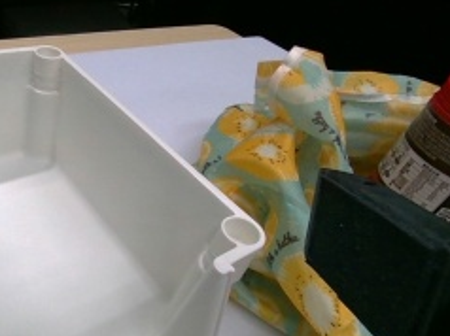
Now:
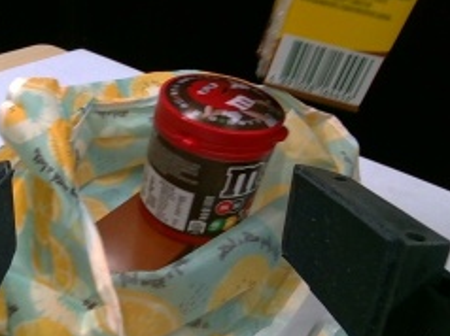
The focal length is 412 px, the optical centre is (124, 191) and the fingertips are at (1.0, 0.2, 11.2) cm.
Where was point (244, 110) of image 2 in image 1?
out of view
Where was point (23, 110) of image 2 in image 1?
[300, 76]
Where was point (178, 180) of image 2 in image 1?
[448, 167]
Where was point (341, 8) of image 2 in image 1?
out of view
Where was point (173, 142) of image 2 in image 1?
out of view
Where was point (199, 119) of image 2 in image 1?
out of view
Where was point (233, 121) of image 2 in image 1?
out of view
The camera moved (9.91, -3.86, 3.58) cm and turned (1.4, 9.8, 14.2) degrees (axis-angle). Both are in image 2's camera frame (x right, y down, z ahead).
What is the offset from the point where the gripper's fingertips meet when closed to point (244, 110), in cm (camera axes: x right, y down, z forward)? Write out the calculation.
In image 1: out of view, so can't triangulate
Depth ~ 20.1 cm
Right of the camera = (x - centre x) * depth / focal length = (244 - 124) * 20.1 / 412 = 5.9 cm
Down from the camera = (y - centre y) * depth / focal length = (110 - 191) * 20.1 / 412 = -4.0 cm
Offset = (right, down, depth) - fingertips = (5.9, -4.0, 20.1) - (1.0, 0.2, 11.2) = (4.9, -4.2, 8.9) cm
Between the fingers? no
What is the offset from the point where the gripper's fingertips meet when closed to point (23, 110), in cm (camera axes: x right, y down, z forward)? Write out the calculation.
In image 1: (300, 76)
Lens distortion: small
Without the rotation = (300, 76) rotated by (-1.4, -9.8, -14.2) degrees = (192, 63)
Shift in x = 192 - 23 = 169 px
Pixels from centre = 192 - 124 = 68 px
Depth = (focal length * move right - pixels from centre * move ahead) / shift = (412 * 9.91 - 68 * 3.58) / 169 = (4082.92 - 243.44) / 169 = 3839.48 / 169 = 22.7 cm
Right of the camera = (x - centre x) * depth / focal length = (23 - 124) * 22.7 / 412 = -5.6 cm
Down from the camera = (y - centre y) * depth / focal length = (110 - 191) * 22.7 / 412 = -4.5 cm
Offset = (right, down, depth) - fingertips = (-5.6, -4.5, 22.7) - (1.0, 0.2, 11.2) = (-6.6, -4.7, 11.5) cm
Between the fingers? no
